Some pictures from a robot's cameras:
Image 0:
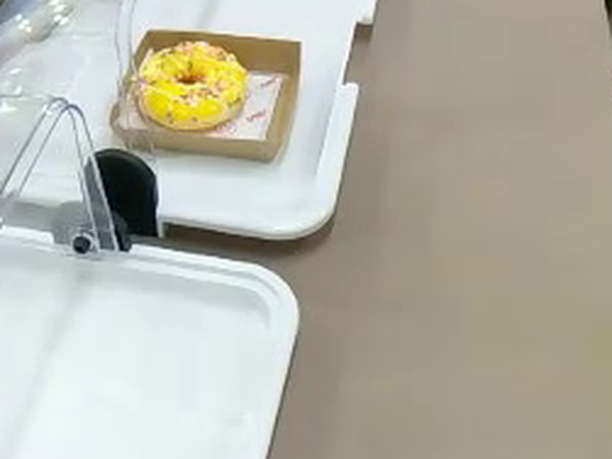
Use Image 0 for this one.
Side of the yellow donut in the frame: left.
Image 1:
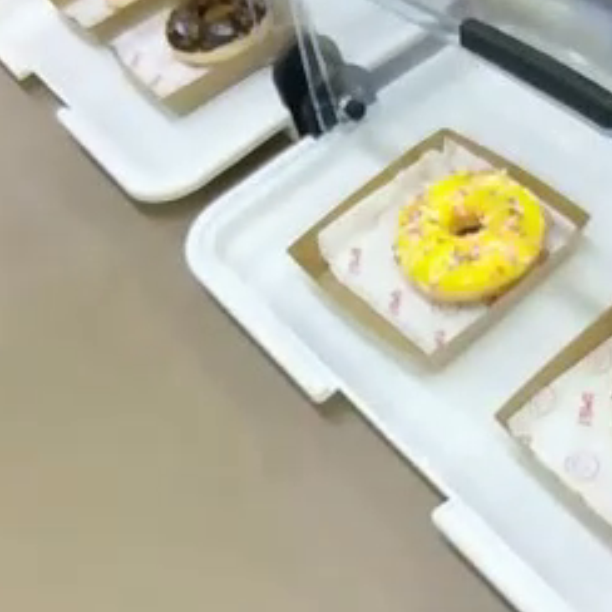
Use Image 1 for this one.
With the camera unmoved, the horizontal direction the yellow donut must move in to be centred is left.
